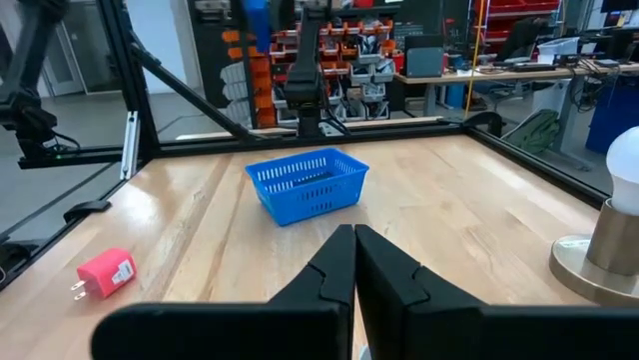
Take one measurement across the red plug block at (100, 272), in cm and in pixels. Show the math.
Physical span ≈ 4.1 cm
Opposite edges: (92, 259), (112, 293)
Apparent span = sqrt((112 - 92)^2 + (293 - 259)^2) = 39 px
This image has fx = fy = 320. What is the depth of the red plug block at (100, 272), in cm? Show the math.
Distance = focal length * physical span / apparent span = 320 * 4.1 / 39 = 33.6 cm
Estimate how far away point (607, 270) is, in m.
0.298
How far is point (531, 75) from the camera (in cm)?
217.2
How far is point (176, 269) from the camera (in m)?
0.366
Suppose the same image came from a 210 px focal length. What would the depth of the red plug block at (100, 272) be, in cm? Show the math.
Distance = focal length * physical span / apparent span = 210 * 4.1 / 39 = 22.1 cm
